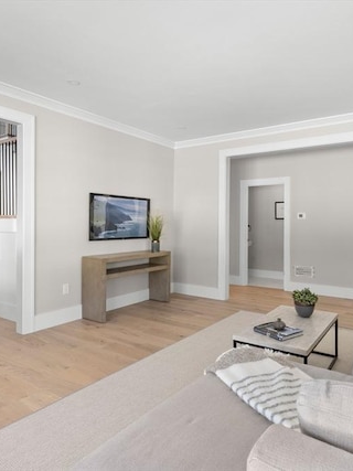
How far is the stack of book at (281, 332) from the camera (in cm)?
239.6
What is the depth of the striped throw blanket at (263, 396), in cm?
137.5
